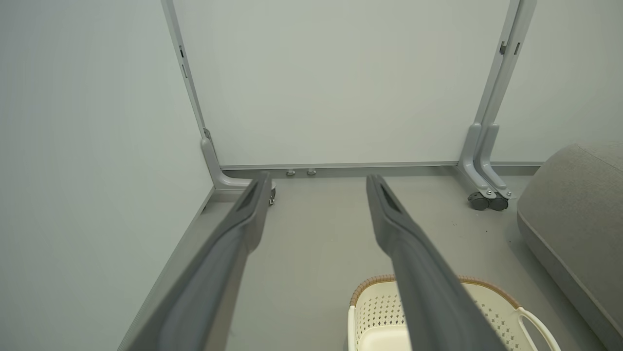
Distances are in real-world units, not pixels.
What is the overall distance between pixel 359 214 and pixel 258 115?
1.573 ft

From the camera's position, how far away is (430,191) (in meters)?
0.891

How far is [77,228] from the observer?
33.9 cm

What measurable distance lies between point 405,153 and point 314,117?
37.4 centimetres

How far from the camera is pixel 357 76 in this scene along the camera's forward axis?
0.751 metres

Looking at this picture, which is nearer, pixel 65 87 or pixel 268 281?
pixel 65 87

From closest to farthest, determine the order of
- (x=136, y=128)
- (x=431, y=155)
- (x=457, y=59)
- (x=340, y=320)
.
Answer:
(x=136, y=128) → (x=340, y=320) → (x=457, y=59) → (x=431, y=155)

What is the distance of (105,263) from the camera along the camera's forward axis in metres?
0.388

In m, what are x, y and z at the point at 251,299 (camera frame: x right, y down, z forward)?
(-0.149, 0.321, 0.574)

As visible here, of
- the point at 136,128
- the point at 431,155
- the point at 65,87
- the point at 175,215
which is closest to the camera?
the point at 65,87

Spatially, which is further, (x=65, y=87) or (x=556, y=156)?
(x=556, y=156)

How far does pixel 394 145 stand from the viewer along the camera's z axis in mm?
881

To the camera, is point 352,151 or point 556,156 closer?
point 556,156

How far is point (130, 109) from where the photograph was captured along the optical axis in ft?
1.474

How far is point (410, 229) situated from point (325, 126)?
0.780m

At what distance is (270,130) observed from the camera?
846mm

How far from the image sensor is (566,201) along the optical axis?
1.611 feet

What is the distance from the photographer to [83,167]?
1.156 feet

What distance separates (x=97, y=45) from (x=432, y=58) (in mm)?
814

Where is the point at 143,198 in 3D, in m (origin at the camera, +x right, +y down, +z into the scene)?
(-0.351, 0.064, 0.483)

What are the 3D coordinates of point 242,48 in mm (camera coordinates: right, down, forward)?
(-210, -355, 702)

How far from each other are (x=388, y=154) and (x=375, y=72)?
304mm

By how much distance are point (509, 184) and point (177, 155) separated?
3.785 feet
